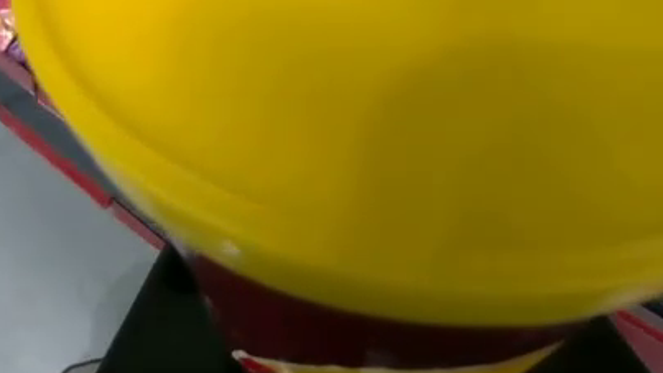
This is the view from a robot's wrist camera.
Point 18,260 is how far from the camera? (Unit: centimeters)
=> 123 centimetres
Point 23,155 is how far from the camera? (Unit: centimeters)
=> 132 centimetres
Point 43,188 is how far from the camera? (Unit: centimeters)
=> 129 centimetres
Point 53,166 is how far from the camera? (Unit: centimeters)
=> 130 centimetres
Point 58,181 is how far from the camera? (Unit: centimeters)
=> 129 centimetres
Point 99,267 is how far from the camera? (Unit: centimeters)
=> 121 centimetres
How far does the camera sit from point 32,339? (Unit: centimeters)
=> 116 centimetres
